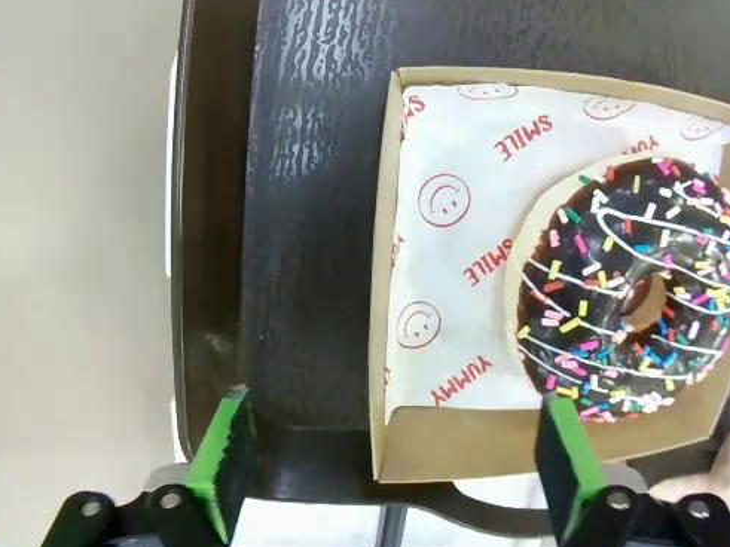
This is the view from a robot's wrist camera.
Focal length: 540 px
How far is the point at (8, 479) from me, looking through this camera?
0.439 m
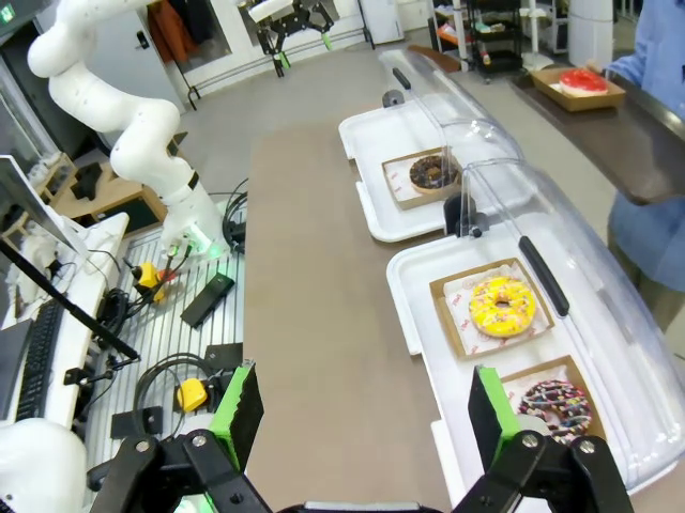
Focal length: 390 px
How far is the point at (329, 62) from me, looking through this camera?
3.656 m
